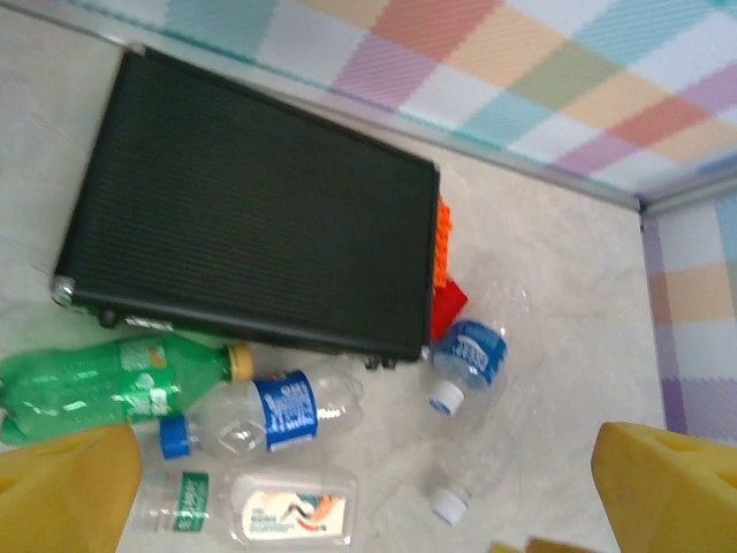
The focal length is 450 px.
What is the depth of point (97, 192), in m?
0.307
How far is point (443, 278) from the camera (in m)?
0.486
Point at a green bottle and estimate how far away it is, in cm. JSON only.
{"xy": [58, 392], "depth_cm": 28.2}
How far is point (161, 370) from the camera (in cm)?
30.7
